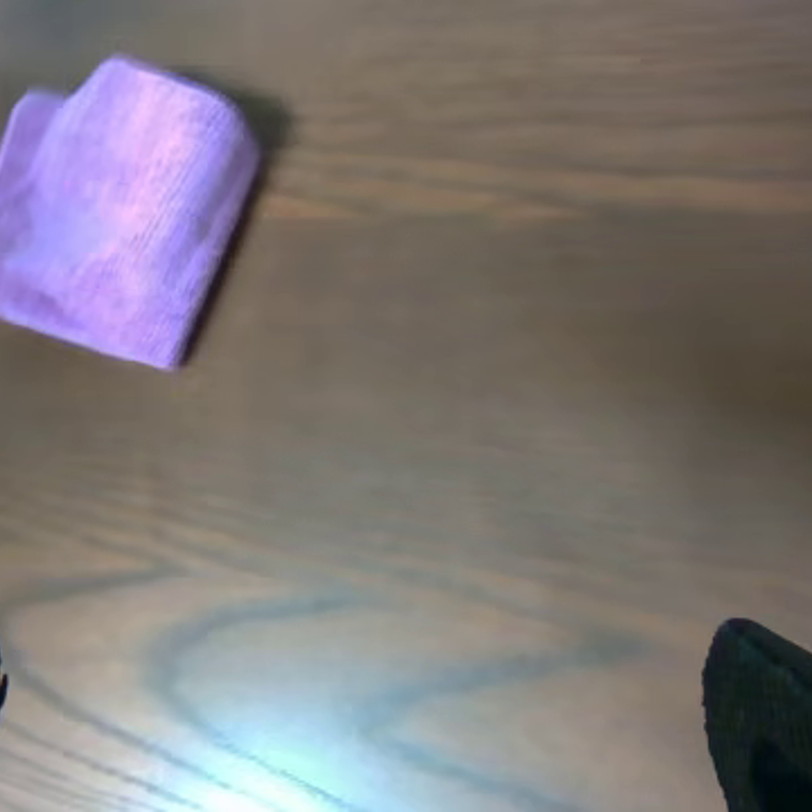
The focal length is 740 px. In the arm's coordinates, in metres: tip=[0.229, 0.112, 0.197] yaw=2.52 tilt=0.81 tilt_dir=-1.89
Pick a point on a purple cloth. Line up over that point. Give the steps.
Purple cloth: at (89, 240)
Spot straight below the gripper: (508, 663)
Gap right in the image ≈ -0.187 m
Gap up in the image ≈ 0.196 m
Image right, in the arm's axes = (cos(yaw), sin(yaw)) = (cos(2.52), sin(2.52)) = (-0.813, 0.582)
Image up, in the arm's axes = (-sin(yaw), cos(yaw)) = (-0.582, -0.813)
Move = gap right * image right + gap up * image up = -0.187 * (-0.813, 0.582) + 0.196 * (-0.582, -0.813) = (0.038, -0.268) m
Goal = tip + move = (0.229, 0.112) + (0.038, -0.268) = (0.267, -0.156) m
Distance to move = sqrt(0.038^2 + (-0.268)^2) = 0.271 m
Lined up already (within 0.02 m)? 0.271 >= 0.02, so no
